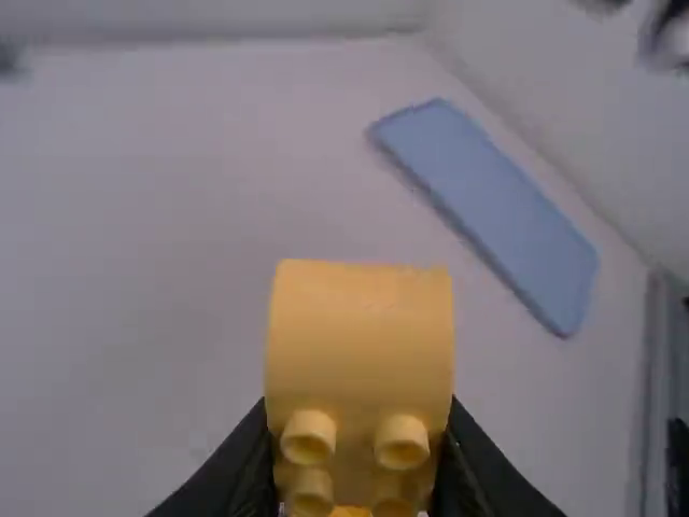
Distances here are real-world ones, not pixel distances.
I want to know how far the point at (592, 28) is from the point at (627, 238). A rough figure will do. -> 37 cm.
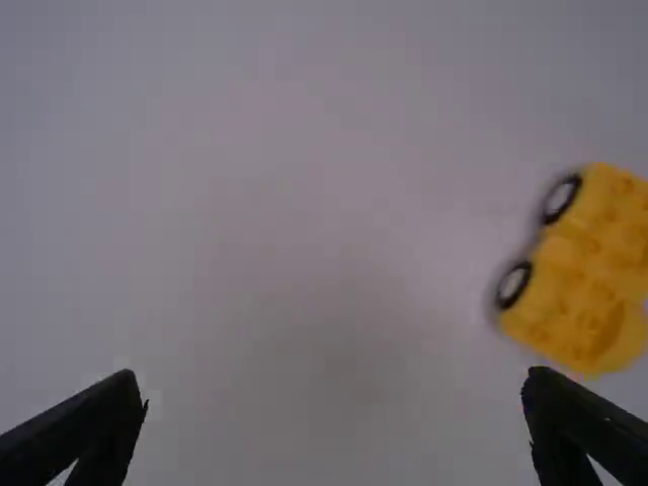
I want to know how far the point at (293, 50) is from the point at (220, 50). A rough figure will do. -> 4 cm.
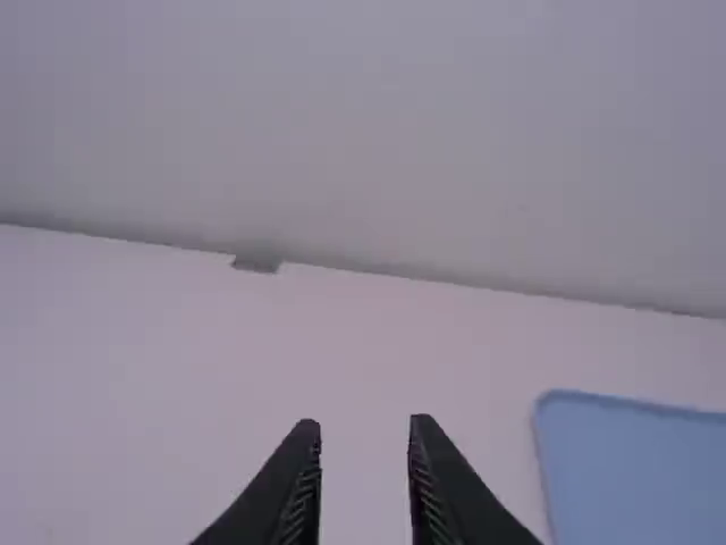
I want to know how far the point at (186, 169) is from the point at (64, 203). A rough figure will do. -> 23 cm.
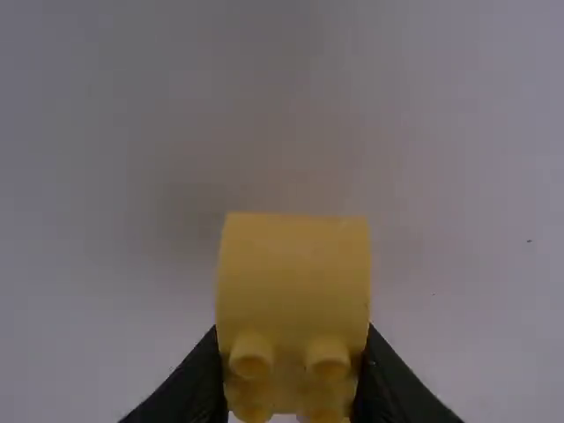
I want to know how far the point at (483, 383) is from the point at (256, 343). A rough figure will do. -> 15 cm.
